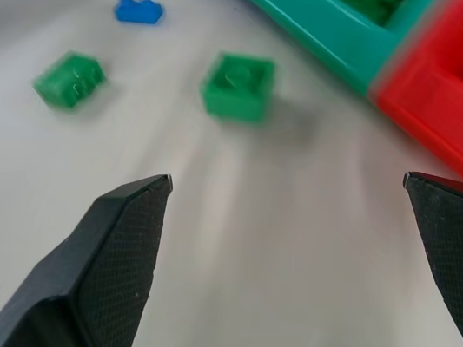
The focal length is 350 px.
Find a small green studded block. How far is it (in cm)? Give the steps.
Pixel: (238, 83)
Opposite edges: (204, 82), (270, 93)
Size in pixels = sqrt((270 - 204)**2 + (93 - 82)**2) = 67 px
Real size ~ 3.5 cm
Depth = focal length * real size / size in pixels = 350 * 3.5 / 67 = 18.3 cm
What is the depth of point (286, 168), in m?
0.165
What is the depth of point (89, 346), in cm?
5.7
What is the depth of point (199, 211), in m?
0.153
